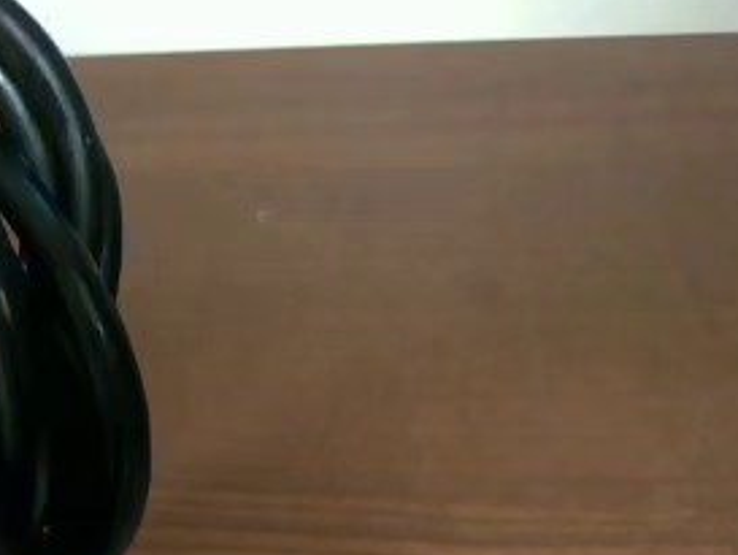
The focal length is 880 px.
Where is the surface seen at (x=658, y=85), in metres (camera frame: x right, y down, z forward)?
(0.205, -0.136, 0.597)

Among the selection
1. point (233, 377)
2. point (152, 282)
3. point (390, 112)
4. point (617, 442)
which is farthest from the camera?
point (390, 112)

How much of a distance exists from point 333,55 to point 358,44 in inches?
0.84

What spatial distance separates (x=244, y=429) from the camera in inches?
17.39

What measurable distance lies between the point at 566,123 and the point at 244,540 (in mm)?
339

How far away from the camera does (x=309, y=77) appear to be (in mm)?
655

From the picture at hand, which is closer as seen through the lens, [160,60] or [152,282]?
[152,282]

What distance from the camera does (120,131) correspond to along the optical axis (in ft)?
2.081

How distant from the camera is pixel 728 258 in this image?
47.7cm

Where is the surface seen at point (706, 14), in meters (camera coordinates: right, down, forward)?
(0.253, -0.196, 0.622)

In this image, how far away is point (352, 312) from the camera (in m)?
0.486

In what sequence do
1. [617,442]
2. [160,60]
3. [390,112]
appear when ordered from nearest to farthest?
[617,442] < [390,112] < [160,60]

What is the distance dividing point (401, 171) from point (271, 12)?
0.627 feet

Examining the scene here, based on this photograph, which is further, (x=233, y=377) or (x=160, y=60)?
(x=160, y=60)

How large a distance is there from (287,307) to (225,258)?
5.8cm

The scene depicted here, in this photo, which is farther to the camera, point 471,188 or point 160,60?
point 160,60

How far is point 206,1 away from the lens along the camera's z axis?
2.173ft

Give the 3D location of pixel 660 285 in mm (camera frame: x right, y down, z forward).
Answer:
(160, 4, 469)

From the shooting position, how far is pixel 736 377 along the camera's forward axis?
422 mm

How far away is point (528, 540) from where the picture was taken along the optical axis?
0.381m

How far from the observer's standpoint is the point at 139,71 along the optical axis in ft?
2.246

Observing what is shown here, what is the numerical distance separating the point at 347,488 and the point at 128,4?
1.433 feet

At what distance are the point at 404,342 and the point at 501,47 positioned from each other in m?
0.293
